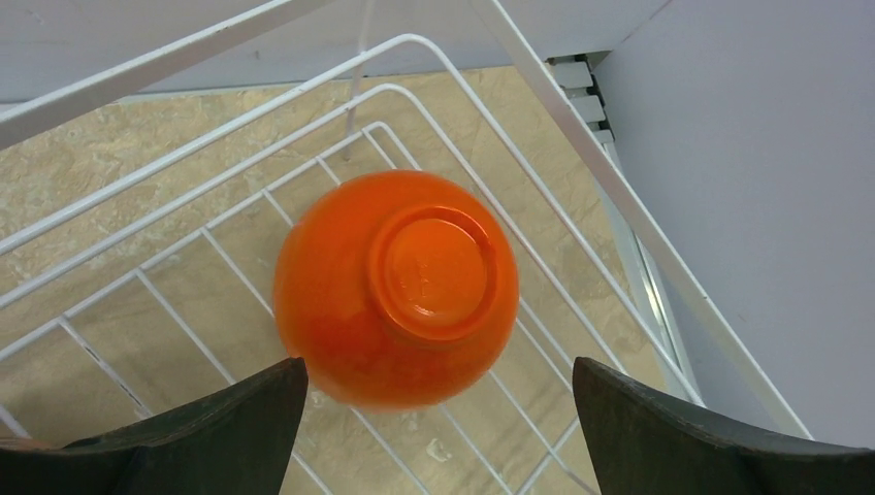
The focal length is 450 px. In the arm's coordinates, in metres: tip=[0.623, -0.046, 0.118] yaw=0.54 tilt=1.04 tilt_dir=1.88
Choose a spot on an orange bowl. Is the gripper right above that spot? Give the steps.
Orange bowl: pixel (397, 298)
Going straight down, the gripper lands at: (431, 363)
Gap right in the image ≈ -0.015 m
Gap up in the image ≈ 0.021 m
Image right, in the arm's axes = (cos(yaw), sin(yaw)) = (cos(0.54), sin(0.54)) = (0.858, 0.514)
Image up, in the arm's axes = (-sin(yaw), cos(yaw)) = (-0.514, 0.858)
Move = gap right · image right + gap up · image up = -0.015 · (0.858, 0.514) + 0.021 · (-0.514, 0.858) = (-0.024, 0.010) m
Goal = tip + move = (0.623, -0.046) + (-0.024, 0.010) = (0.599, -0.036) m
Distance to move = √((-0.024)² + 0.010²) = 0.026 m
Lined up (within 0.02 m)? 0.026 ≥ 0.02, so no
